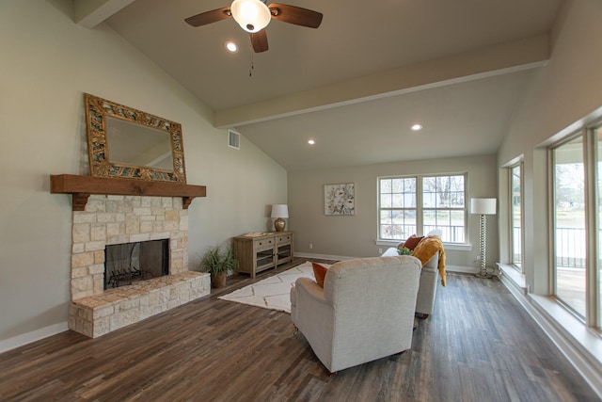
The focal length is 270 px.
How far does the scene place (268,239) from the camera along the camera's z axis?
554 centimetres

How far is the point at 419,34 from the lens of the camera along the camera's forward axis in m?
2.90

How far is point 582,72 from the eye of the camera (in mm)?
2221

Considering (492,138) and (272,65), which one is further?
(492,138)

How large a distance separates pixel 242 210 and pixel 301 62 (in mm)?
3162

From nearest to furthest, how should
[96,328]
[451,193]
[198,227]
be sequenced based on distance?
1. [96,328]
2. [198,227]
3. [451,193]

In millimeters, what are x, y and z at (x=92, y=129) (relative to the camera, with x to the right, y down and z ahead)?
(-2418, -830, 3121)

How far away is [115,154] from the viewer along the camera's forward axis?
331cm

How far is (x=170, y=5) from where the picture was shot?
2982mm

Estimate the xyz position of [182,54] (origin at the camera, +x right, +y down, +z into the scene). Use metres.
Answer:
(-1.60, -1.99, 3.65)

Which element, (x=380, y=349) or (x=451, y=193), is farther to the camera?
(x=451, y=193)

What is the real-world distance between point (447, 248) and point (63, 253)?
6097 mm

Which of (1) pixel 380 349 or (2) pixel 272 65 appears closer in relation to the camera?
(1) pixel 380 349

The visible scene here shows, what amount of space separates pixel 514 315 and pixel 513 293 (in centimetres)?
90

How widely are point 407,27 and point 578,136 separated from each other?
2013 mm

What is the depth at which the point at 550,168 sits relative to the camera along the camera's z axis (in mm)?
3209

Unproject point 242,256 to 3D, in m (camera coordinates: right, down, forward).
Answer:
(-1.14, 1.07, 5.21)

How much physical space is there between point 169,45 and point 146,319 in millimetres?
3470

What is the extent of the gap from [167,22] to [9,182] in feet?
7.78

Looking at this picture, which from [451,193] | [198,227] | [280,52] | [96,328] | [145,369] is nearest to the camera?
[145,369]

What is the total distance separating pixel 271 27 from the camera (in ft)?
10.1

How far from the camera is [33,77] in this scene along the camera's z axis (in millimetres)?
2736

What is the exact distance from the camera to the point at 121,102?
11.5 feet
